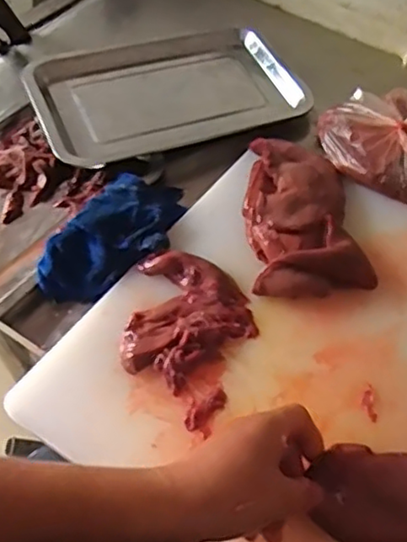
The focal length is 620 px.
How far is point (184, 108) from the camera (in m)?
0.74
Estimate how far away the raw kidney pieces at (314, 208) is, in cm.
62.8
